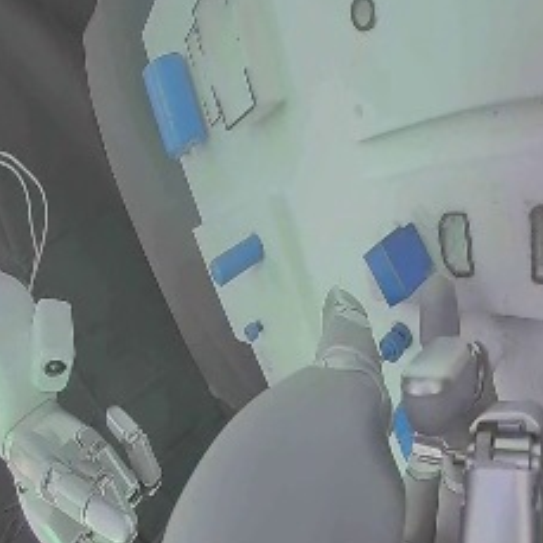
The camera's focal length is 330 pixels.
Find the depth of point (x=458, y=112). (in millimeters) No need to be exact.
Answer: 97 millimeters.
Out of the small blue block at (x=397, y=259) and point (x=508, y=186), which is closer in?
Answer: Point (x=508, y=186).
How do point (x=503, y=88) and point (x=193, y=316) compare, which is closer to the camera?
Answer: Point (x=503, y=88).
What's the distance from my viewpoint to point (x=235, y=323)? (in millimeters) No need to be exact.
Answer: 313 millimeters.
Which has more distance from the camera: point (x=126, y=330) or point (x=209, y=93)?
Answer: Point (x=126, y=330).
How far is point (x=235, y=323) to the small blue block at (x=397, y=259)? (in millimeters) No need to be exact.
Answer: 216 millimeters.
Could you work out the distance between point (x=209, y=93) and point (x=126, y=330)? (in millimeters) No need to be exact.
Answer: 844 millimeters.
